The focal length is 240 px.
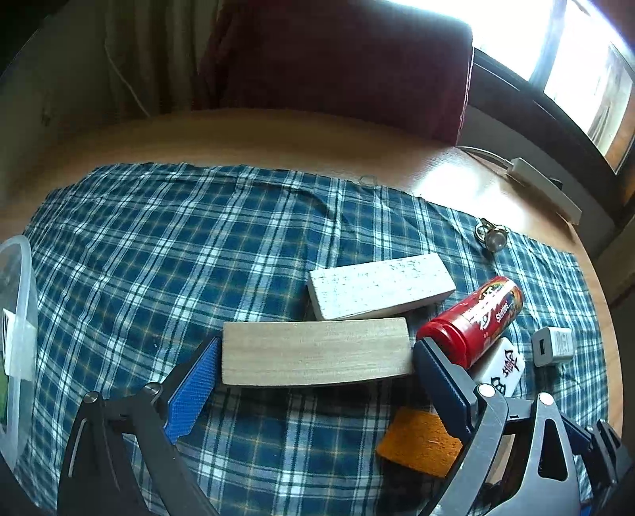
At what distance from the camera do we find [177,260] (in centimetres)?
14.0

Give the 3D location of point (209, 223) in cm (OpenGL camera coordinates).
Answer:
(-7.7, 3.2, -16.0)

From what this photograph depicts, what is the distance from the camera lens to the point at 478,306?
115 mm

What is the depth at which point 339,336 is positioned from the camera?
105 mm

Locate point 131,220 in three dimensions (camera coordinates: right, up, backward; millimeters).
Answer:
(-152, 39, -153)

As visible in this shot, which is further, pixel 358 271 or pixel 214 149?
pixel 214 149

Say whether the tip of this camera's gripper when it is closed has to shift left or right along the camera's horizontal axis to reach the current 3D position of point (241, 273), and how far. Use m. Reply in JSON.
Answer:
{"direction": "left", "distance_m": 0.045}

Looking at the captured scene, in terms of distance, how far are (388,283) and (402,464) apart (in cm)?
10.2

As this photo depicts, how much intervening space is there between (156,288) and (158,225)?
0.056 meters

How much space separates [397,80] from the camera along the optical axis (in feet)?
0.899

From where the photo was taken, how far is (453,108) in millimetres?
278

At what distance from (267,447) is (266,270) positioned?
0.323 ft

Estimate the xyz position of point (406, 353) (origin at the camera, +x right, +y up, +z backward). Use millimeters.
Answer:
(41, -39, -104)

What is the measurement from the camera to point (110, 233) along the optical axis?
0.144 metres

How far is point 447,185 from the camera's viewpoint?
0.774 feet

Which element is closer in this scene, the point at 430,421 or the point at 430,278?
the point at 430,421

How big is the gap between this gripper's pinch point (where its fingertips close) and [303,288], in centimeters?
2.6

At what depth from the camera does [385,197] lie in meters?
0.197

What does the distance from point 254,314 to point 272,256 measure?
0.040 meters

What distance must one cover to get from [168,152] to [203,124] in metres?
0.078

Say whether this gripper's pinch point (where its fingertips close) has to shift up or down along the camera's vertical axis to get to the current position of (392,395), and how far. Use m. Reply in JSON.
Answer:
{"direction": "down", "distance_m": 0.031}

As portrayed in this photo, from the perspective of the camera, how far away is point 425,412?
0.324ft

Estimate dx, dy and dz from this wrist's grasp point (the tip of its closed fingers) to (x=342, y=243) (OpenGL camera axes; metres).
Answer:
(0.017, 0.052, -0.032)

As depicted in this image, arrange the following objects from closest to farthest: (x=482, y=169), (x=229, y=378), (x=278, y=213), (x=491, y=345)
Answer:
1. (x=229, y=378)
2. (x=491, y=345)
3. (x=278, y=213)
4. (x=482, y=169)

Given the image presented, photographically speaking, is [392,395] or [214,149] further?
[214,149]

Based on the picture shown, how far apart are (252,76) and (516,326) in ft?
1.628

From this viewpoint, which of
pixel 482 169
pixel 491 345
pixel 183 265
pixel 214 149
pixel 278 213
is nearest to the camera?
pixel 491 345
